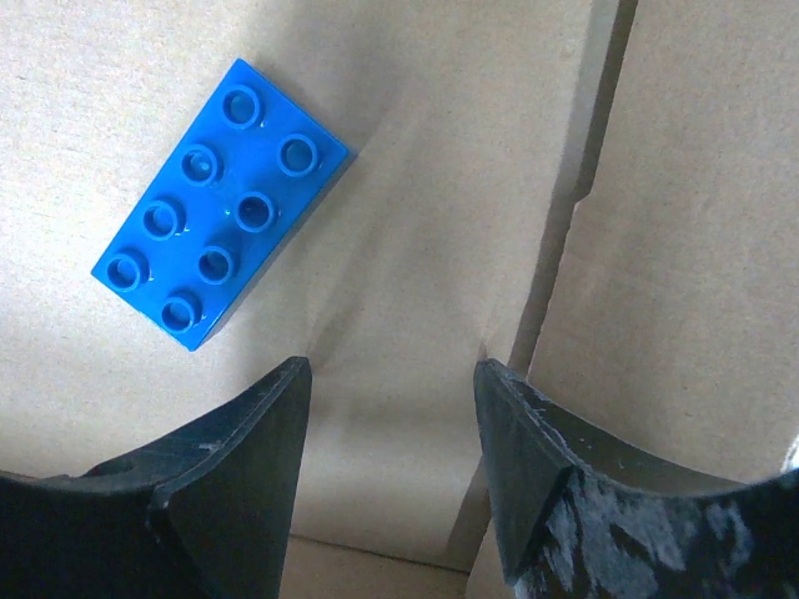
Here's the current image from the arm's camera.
Prompt: Exercise: find the lateral displacement from the fingertips to the small blue brick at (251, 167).
[A] right 3 cm [B] left 3 cm
Response: B

Prompt: how far ahead along the gripper direction is the small blue brick
No need to be exact.
Response: 3 cm.

